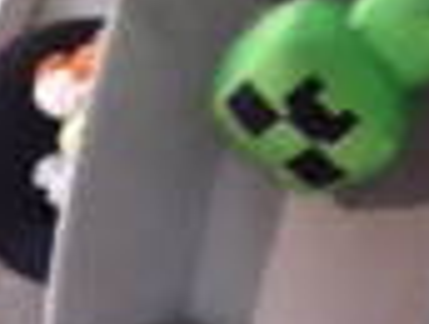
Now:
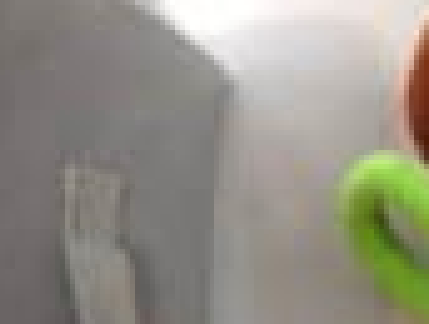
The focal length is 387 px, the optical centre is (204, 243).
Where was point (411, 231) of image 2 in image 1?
out of view
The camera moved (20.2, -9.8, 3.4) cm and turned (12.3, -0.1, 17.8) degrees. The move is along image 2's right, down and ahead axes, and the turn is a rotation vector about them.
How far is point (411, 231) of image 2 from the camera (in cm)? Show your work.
Match in image 1: out of view, so can't triangulate
Depth by eye: about 18.0 cm
